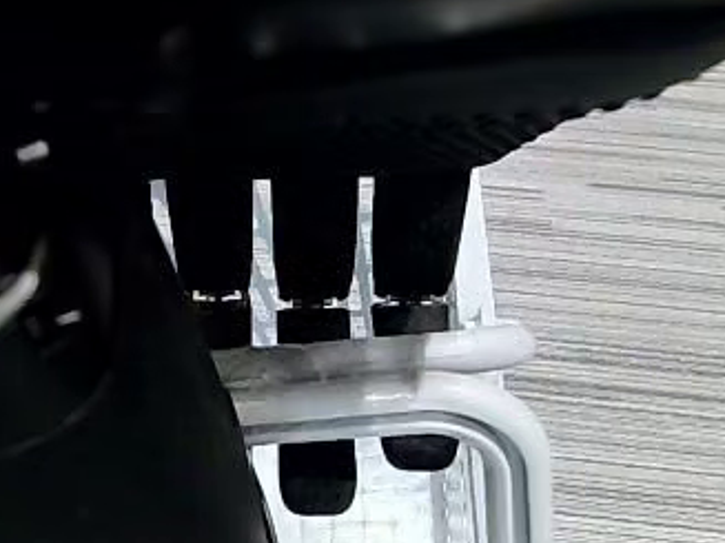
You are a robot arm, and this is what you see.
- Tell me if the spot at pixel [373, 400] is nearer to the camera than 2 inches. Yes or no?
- no
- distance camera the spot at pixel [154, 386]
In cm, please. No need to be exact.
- approximately 6 centimeters
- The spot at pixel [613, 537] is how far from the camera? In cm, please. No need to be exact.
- approximately 68 centimeters
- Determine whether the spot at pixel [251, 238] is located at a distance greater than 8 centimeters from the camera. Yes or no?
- yes
